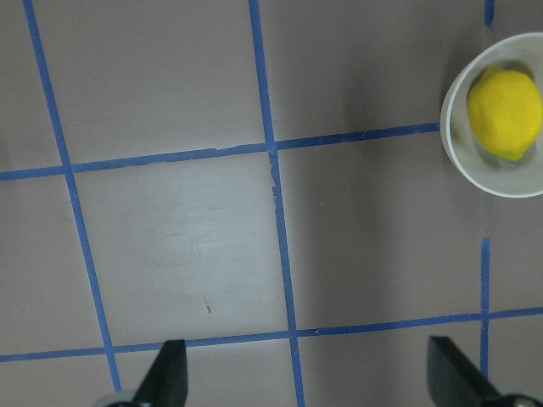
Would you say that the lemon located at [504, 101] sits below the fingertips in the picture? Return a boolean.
False.
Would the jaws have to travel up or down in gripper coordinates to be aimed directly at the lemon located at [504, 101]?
The gripper should go up.
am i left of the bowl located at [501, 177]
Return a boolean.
true
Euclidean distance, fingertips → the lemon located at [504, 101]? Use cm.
It's 33.9 cm.
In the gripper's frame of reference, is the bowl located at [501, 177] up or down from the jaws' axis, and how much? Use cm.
Moving 5.7 cm up aligns it.
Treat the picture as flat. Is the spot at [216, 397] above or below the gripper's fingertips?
The spot at [216, 397] appears below the gripper's fingertips in the picture.
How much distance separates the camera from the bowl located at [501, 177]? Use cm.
41.9 cm, roughly.
